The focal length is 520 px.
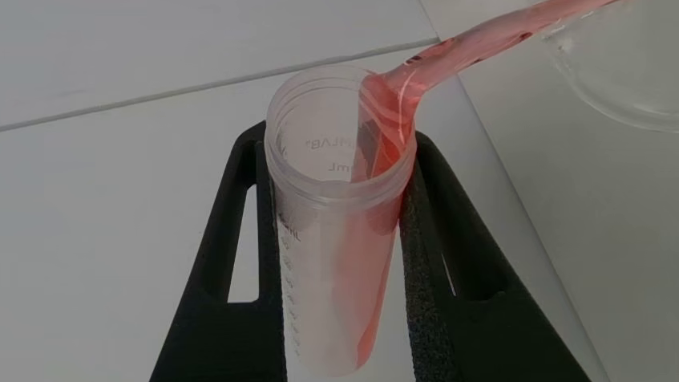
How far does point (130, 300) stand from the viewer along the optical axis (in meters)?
0.317

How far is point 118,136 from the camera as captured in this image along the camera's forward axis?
1.173ft

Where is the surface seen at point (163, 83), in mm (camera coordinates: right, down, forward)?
(-133, -82, 378)

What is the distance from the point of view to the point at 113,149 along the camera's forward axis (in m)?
0.353

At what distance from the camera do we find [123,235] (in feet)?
1.089

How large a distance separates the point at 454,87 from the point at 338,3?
4.65 inches

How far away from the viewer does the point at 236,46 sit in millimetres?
396

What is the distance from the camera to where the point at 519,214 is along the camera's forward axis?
37.2 centimetres

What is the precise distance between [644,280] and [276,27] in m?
0.301

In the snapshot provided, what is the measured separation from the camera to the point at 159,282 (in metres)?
0.323

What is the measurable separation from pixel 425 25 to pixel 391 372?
267 millimetres

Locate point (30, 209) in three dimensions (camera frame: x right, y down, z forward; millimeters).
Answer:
(-208, 12, 331)

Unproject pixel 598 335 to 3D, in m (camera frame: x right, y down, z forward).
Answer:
(0.162, 0.090, 0.344)

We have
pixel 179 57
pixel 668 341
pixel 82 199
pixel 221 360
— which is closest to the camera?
pixel 221 360

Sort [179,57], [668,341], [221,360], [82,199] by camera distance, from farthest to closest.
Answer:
[179,57], [82,199], [668,341], [221,360]

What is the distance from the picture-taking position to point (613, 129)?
0.291 metres

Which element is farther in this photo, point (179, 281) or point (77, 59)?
point (77, 59)

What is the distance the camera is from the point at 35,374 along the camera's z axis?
295 mm

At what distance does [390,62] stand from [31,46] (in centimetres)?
28.2

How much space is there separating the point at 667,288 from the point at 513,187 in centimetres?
11.9

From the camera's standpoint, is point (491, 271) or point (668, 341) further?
point (668, 341)

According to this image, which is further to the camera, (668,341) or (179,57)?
(179,57)
